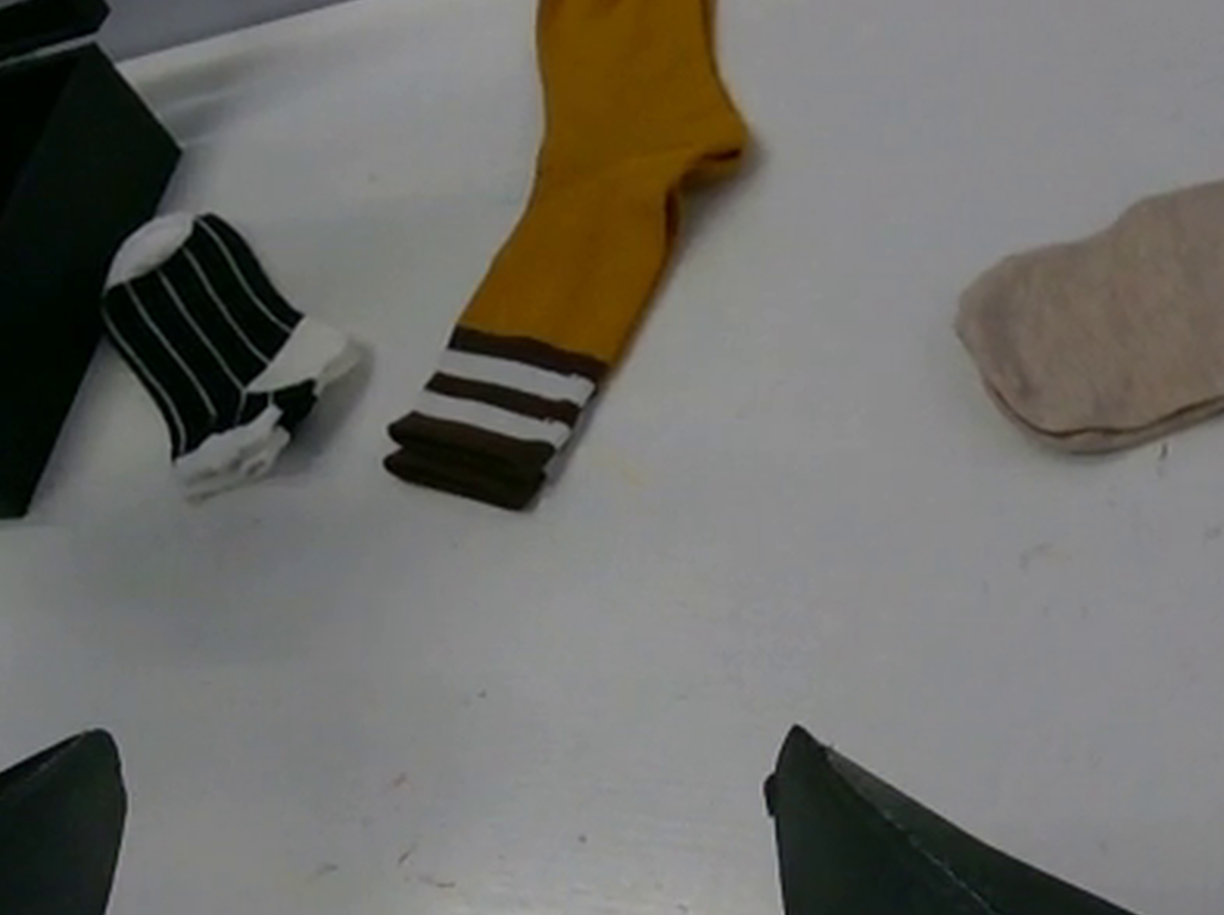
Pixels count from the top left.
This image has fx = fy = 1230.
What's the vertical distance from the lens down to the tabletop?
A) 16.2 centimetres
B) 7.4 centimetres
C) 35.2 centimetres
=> C) 35.2 centimetres
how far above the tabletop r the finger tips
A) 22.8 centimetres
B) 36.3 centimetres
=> A) 22.8 centimetres
